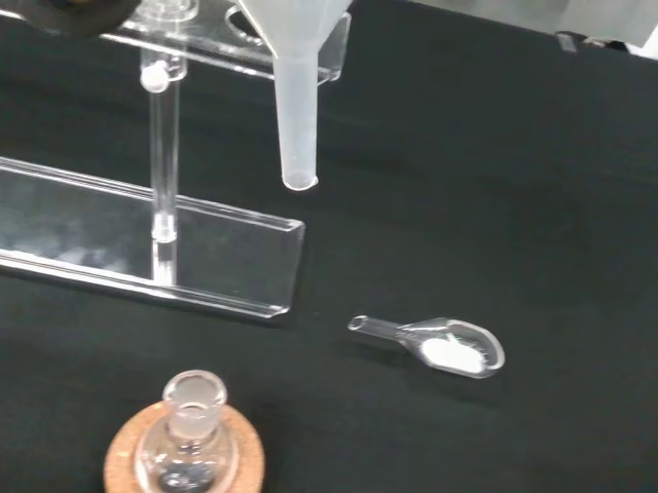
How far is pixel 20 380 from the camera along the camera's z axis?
0.365m

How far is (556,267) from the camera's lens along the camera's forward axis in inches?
21.05

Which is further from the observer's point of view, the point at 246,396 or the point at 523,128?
the point at 523,128

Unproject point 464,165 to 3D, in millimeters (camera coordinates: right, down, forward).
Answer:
(129, -80, 613)

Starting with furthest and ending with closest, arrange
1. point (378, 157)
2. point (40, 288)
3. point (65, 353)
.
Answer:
point (378, 157), point (40, 288), point (65, 353)

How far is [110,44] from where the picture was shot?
62.9 cm

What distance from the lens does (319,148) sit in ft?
1.922

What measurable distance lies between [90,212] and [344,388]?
0.228 metres

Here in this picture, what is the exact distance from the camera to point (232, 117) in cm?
58.9

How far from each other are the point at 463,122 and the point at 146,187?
34.5 centimetres

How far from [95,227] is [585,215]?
43.4 centimetres

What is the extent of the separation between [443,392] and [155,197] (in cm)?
23.4

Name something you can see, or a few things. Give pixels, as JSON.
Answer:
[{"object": "small clear scoop", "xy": [442, 344]}]

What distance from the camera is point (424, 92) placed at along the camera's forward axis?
0.699 m

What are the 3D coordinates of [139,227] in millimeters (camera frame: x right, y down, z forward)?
(-142, -15, 464)

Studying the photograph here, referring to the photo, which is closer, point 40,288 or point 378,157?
point 40,288

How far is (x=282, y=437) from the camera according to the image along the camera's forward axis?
1.225ft

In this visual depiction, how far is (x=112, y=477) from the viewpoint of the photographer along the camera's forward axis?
1.011 ft
